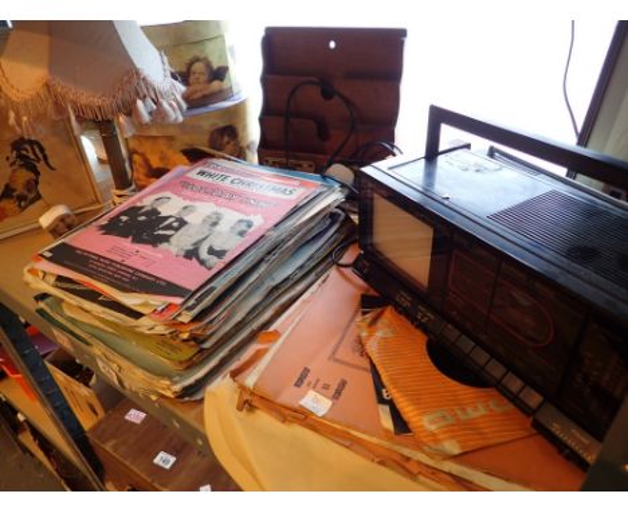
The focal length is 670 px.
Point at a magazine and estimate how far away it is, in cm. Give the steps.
Position in the image: (180, 230)
Edges: (35, 265), (314, 181)
Apparent size = √((314 - 35)² + (265 - 181)²) = 291 px
True size ≈ 32.4 cm
Depth = focal length × true size / apparent size = 670 × 32.4 / 291 = 74.6 cm
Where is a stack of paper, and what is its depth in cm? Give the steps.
Position in the image: (350, 403)
Edges: (254, 347), (576, 486)
Apparent size = √((576 - 254)² + (486 - 347)²) = 351 px
True size ≈ 32.2 cm
Depth = focal length × true size / apparent size = 670 × 32.2 / 351 = 61.5 cm
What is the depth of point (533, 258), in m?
0.557
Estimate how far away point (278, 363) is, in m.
0.650
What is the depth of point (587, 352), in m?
0.536
